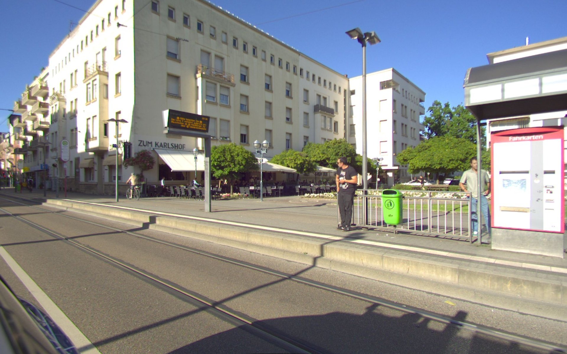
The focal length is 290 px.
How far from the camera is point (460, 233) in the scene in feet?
21.7

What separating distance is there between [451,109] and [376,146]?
35715 millimetres

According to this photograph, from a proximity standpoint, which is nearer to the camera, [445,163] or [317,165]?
[445,163]

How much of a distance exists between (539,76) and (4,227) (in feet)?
46.0

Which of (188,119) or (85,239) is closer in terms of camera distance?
(85,239)

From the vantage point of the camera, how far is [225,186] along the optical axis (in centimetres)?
2632

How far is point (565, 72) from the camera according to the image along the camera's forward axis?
3.72 m

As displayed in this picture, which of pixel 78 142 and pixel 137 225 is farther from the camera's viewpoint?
pixel 78 142

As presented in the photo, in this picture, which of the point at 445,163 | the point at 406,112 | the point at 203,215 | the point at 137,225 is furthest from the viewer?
the point at 406,112

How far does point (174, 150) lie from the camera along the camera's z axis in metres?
26.4

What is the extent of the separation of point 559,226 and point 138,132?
83.7ft

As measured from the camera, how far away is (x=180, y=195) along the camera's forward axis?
21149 mm

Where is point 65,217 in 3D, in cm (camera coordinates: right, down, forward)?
(-889, 170, 1227)

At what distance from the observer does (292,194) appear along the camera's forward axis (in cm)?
2763

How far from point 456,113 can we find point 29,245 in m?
81.2

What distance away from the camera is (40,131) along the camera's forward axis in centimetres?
4710

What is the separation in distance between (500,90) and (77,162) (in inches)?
1581

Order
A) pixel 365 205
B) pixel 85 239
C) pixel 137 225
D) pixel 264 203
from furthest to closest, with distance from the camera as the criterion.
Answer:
1. pixel 264 203
2. pixel 137 225
3. pixel 85 239
4. pixel 365 205

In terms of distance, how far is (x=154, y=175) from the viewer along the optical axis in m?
25.0

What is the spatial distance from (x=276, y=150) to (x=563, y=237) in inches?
1304

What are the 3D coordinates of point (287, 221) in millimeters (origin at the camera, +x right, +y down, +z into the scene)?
(249, 1280, 8424)

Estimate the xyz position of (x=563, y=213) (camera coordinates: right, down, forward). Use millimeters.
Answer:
(4133, 533, 4282)

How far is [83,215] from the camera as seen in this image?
12786mm
